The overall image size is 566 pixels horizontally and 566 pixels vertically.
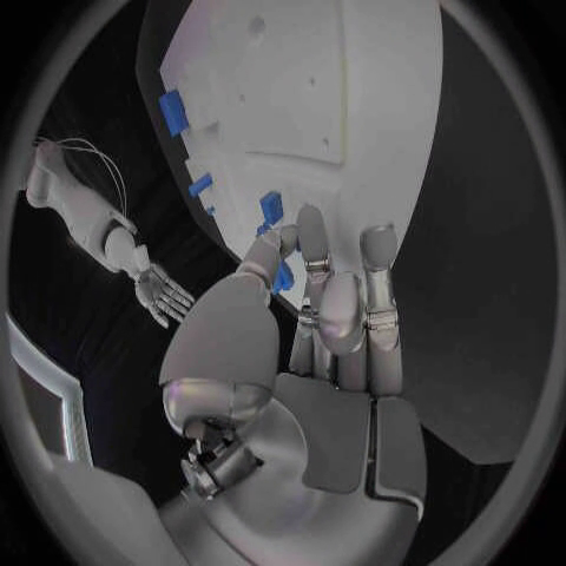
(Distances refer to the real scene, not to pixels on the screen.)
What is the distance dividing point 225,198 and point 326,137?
18.4 centimetres

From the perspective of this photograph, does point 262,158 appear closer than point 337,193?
No

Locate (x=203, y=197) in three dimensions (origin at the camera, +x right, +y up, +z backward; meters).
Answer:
(-0.172, 0.143, -0.287)

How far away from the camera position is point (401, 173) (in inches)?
2.73

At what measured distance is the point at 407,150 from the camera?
0.060m

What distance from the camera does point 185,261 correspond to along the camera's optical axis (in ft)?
3.579

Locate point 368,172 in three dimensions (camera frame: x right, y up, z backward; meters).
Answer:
(0.052, 0.056, -0.084)

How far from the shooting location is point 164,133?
287 mm

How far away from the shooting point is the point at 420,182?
0.064 m

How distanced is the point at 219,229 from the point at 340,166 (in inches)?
14.01

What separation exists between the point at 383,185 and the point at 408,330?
0.123m

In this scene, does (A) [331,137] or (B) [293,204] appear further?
(B) [293,204]

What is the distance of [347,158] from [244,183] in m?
0.132

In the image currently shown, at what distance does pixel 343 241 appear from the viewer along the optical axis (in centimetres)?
13.2

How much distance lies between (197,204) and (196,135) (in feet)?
0.918

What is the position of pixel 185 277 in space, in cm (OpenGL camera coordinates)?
(-72.1, 3.5, -101.0)

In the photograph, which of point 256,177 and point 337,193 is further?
point 256,177

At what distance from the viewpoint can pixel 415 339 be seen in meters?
0.134

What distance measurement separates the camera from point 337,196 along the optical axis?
105mm

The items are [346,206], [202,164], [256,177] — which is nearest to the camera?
[346,206]

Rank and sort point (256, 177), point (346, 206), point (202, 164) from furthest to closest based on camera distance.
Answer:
point (202, 164), point (256, 177), point (346, 206)

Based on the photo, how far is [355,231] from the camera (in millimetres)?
117

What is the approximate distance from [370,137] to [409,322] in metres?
0.137
